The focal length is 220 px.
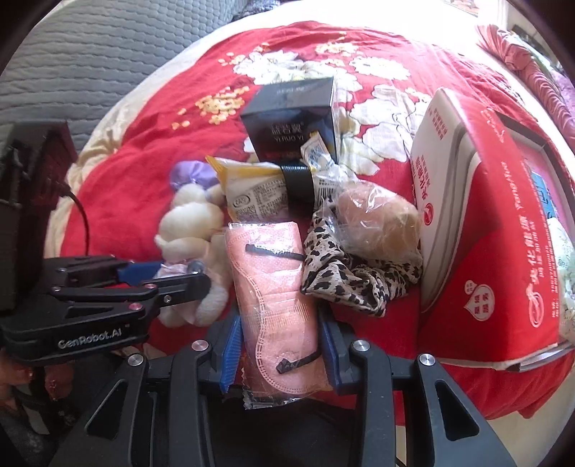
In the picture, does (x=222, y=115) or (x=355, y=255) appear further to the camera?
(x=222, y=115)

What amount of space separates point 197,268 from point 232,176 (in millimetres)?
69

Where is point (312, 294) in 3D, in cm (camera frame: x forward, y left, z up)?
(9.9, -1.3, -2.2)

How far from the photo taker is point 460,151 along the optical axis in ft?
0.289

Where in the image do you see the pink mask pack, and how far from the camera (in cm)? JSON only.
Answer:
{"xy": [276, 298], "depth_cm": 10.0}

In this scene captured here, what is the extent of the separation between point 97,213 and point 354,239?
31.9cm

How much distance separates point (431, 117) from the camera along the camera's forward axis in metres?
0.116

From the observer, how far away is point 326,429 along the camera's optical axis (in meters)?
0.121

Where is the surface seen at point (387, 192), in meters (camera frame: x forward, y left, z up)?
(0.114, -0.059, 0.031)

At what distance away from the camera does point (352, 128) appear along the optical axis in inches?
7.98

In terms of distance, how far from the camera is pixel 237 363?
0.084 metres

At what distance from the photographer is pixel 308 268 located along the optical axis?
108 mm

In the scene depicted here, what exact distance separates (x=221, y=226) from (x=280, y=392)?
125mm

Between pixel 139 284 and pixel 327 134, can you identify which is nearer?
pixel 139 284

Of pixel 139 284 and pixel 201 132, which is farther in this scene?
pixel 201 132

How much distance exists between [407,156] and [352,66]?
234 millimetres

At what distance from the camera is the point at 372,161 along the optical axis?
0.180m

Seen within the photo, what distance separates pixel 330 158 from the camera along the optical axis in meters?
0.158
